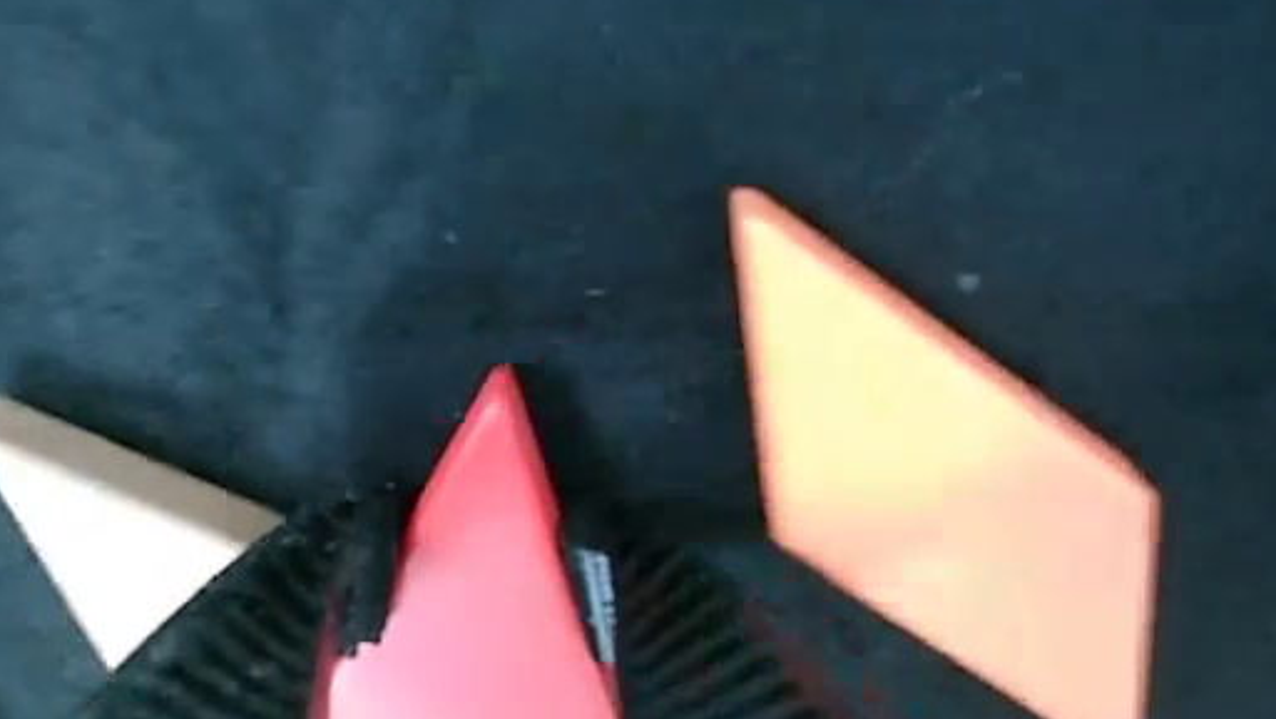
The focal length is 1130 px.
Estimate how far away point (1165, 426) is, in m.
0.108
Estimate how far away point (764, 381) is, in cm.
10.5
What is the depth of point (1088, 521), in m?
0.108
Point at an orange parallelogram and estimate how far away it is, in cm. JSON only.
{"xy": [951, 496], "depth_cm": 10.8}
